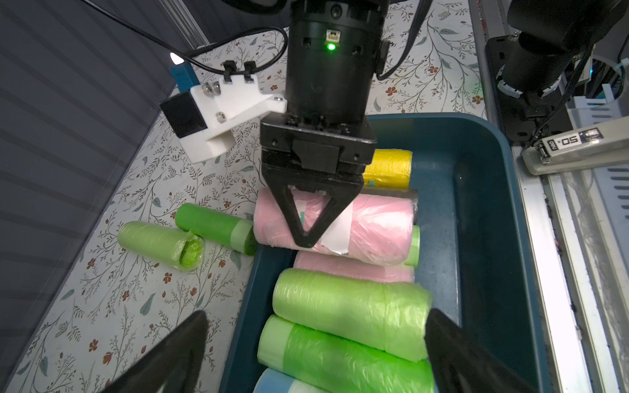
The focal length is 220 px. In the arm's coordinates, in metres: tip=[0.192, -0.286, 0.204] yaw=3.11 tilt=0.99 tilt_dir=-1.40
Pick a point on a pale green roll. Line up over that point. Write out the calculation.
Pale green roll: pixel (326, 361)
Where the gripper would land: (350, 321)
Error right in the image: about -0.023 m
Error up in the image: about -0.027 m
Image right, in the arm's axes = (cos(yaw), sin(yaw)) = (cos(3.11), sin(3.11)) = (-1.000, 0.032)
Image up, in the arm's axes = (-sin(yaw), cos(yaw)) = (-0.032, -1.000)
Move = error right * image right + error up * image up = -0.023 * (-1.000, 0.032) + (-0.027) * (-0.032, -1.000) = (0.024, 0.026) m
Goal = tip + move = (0.192, -0.286) + (0.024, 0.026) = (0.216, -0.260) m
Distance to move = sqrt(0.024^2 + 0.026^2) = 0.035 m
Lined up already (within 0.02 m)? 0.035 >= 0.02, so no
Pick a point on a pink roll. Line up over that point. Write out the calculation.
Pink roll: pixel (335, 265)
Where the gripper would land: (350, 321)
Error right in the image: about -0.019 m
Error up in the image: about 0.051 m
Image right, in the arm's axes = (cos(yaw), sin(yaw)) = (cos(3.11), sin(3.11)) = (-1.000, 0.032)
Image up, in the arm's axes = (-sin(yaw), cos(yaw)) = (-0.032, -1.000)
Move = error right * image right + error up * image up = -0.019 * (-1.000, 0.032) + 0.051 * (-0.032, -1.000) = (0.017, -0.052) m
Goal = tip + move = (0.192, -0.286) + (0.017, -0.052) = (0.209, -0.338) m
Distance to move = sqrt(0.017^2 + (-0.052)^2) = 0.055 m
Lined up already (within 0.02 m)? 0.055 >= 0.02, so no
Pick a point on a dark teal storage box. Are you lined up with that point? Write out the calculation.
Dark teal storage box: pixel (475, 269)
Where the gripper would land: (350, 321)
Error right in the image: about 0.126 m
Error up in the image: about 0.046 m
Image right, in the arm's axes = (cos(yaw), sin(yaw)) = (cos(3.11), sin(3.11)) = (-1.000, 0.032)
Image up, in the arm's axes = (-sin(yaw), cos(yaw)) = (-0.032, -1.000)
Move = error right * image right + error up * image up = 0.126 * (-1.000, 0.032) + 0.046 * (-0.032, -1.000) = (-0.127, -0.042) m
Goal = tip + move = (0.192, -0.286) + (-0.127, -0.042) = (0.065, -0.328) m
Distance to move = sqrt((-0.127)^2 + (-0.042)^2) = 0.134 m
Lined up (within 0.02 m)? 0.134 >= 0.02, so no
